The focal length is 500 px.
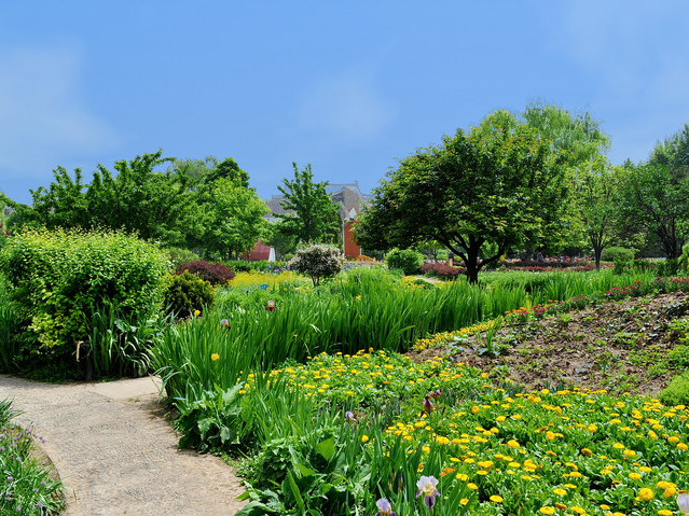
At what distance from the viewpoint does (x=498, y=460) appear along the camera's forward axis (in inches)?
115

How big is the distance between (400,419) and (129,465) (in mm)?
1856

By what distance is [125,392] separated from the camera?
533 centimetres

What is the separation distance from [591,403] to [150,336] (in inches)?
191

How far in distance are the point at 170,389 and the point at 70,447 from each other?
40.3 inches

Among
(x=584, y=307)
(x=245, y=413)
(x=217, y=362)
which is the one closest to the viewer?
(x=245, y=413)

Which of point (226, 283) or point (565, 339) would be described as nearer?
point (565, 339)

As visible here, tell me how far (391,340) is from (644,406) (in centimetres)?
305

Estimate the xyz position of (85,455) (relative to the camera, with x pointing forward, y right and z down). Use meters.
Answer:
(3.55, -1.81, 1.38)

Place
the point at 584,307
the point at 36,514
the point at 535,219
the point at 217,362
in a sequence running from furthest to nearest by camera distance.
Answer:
the point at 535,219, the point at 584,307, the point at 217,362, the point at 36,514

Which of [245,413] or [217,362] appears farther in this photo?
[217,362]

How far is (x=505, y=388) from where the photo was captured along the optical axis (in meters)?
4.48

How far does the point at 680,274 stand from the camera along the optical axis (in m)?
9.74

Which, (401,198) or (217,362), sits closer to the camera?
(217,362)

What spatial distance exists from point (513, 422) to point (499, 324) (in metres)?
3.48

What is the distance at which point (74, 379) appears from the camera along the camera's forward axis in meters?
6.09

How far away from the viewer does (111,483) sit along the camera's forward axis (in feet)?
10.2

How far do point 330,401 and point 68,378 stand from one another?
150 inches

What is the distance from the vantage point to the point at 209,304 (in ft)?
28.3

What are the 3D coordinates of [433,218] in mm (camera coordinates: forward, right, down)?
(13880, 2507, -1116)

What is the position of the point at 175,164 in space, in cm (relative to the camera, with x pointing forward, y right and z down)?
(6102, -2042, -1134)

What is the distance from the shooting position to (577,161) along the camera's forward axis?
3462cm

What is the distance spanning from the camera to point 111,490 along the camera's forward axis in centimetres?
302
